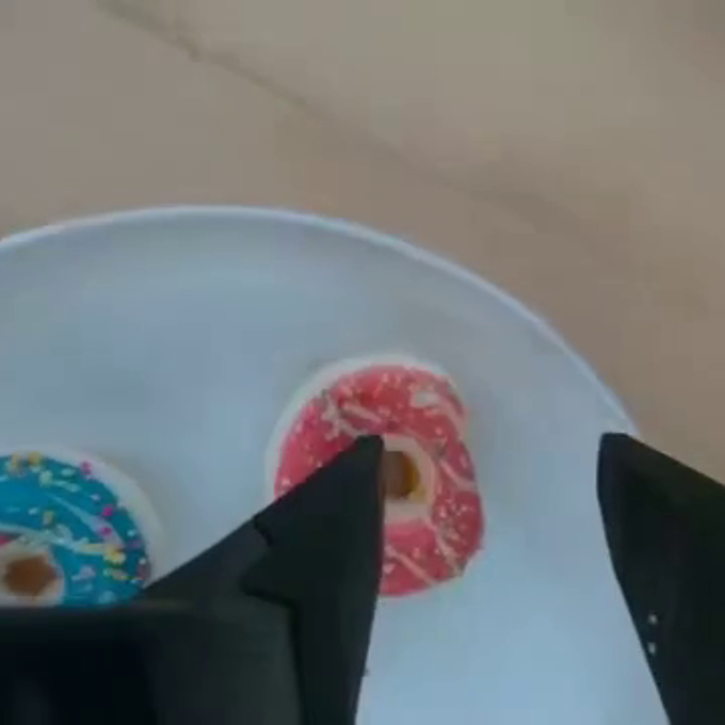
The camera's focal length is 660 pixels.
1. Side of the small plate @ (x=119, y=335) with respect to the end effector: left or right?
Left
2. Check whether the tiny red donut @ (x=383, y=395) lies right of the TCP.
Nope
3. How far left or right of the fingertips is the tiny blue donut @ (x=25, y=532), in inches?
Left by 3.2 in
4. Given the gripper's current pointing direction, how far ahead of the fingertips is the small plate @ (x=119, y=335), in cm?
Roughly 1.7 cm
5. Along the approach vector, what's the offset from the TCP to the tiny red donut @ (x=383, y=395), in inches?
Roughly 0.7 in
